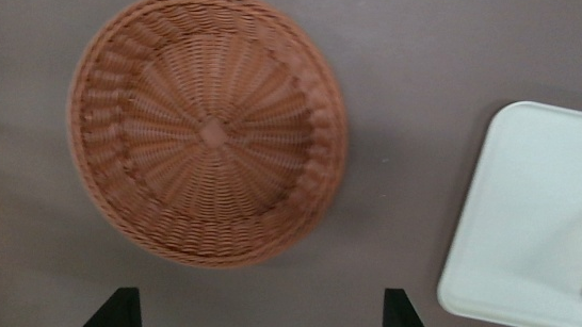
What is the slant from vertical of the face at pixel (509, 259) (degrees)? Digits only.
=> 90
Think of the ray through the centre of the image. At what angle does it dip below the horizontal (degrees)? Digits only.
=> 75
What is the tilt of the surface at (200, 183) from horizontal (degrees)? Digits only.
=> 3
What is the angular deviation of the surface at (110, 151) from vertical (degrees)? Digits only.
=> 39
